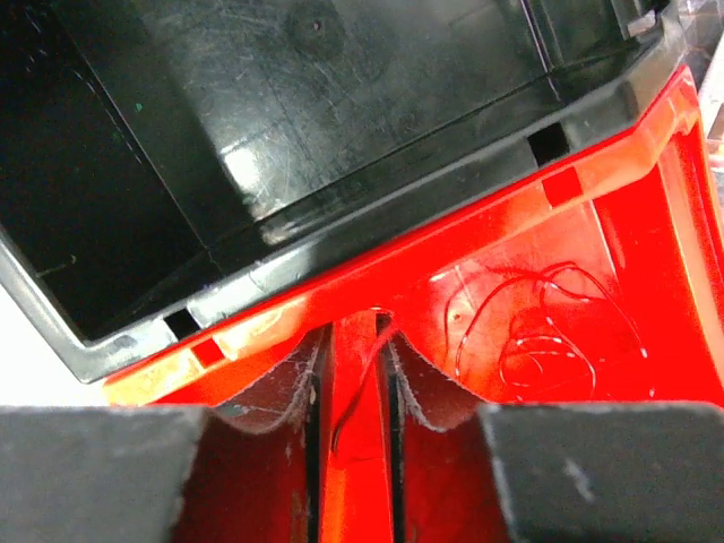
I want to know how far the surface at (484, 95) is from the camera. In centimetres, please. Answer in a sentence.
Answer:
From where the picture was taken, the surface at (484, 95) is about 15.4 cm away.
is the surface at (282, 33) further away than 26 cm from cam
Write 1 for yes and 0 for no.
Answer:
0
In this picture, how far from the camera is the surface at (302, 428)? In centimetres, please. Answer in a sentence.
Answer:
Relative to the camera, the surface at (302, 428) sits at a depth of 8.2 cm.
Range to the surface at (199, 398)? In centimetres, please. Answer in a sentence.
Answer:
The range from the camera to the surface at (199, 398) is 13.4 cm.
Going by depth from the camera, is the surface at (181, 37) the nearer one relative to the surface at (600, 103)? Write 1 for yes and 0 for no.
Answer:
0
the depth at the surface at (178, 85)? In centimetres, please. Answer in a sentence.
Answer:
The surface at (178, 85) has a depth from the camera of 15.7 cm.
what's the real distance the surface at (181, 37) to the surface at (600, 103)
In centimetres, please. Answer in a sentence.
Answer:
The Euclidean distance from the surface at (181, 37) to the surface at (600, 103) measures 13.7 cm.
